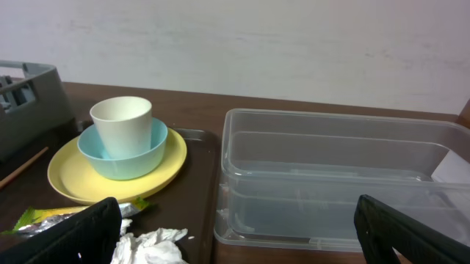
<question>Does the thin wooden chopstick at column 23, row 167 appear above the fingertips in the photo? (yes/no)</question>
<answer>yes</answer>
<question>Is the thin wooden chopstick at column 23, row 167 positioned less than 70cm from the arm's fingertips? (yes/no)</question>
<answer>yes</answer>
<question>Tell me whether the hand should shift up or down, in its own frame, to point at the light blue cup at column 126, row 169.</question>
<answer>down</answer>
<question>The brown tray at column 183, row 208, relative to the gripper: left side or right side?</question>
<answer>left</answer>
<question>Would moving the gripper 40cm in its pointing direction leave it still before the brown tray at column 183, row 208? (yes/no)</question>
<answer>no</answer>
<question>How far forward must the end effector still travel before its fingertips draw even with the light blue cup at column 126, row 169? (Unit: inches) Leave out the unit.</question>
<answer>7.3</answer>
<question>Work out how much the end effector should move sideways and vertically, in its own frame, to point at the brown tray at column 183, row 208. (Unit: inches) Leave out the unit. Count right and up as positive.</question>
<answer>-2.4, -5.4</answer>
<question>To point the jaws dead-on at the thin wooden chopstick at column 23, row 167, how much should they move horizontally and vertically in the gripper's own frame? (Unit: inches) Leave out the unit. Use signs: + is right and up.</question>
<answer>-11.7, -4.5</answer>
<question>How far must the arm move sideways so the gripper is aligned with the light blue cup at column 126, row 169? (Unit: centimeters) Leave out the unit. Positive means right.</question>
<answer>-13.9</answer>
